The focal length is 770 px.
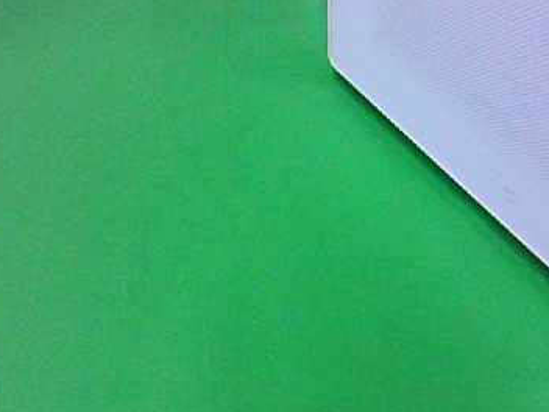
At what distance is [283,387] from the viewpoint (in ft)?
1.306

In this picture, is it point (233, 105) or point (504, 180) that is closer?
point (504, 180)

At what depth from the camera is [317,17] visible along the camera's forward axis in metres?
0.610

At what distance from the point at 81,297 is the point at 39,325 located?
27 millimetres

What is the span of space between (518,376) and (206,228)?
0.199 metres

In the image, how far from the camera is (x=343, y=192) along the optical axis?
484mm

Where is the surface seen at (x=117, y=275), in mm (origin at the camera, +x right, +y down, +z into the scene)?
(-92, 41, 456)

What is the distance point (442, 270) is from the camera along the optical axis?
0.438m

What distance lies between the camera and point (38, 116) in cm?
55.8

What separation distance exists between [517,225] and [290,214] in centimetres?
13.4

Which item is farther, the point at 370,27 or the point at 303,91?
the point at 303,91

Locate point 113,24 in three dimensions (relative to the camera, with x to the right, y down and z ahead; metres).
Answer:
(-0.131, -0.147, 0.626)

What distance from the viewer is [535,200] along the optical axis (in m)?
0.403

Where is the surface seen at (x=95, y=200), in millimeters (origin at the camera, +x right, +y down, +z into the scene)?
(-114, -4, 498)

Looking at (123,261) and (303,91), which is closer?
(123,261)

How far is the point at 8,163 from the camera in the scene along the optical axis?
0.529m

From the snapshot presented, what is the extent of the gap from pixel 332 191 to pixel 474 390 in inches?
6.11

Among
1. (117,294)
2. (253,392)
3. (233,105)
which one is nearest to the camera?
(253,392)

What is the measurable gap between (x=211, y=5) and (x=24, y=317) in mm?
310

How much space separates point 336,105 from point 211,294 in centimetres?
17.4

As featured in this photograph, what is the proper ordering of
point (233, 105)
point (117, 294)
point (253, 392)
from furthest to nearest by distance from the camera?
point (233, 105) → point (117, 294) → point (253, 392)

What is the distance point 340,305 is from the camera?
0.428 metres

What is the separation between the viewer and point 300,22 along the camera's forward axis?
606 millimetres
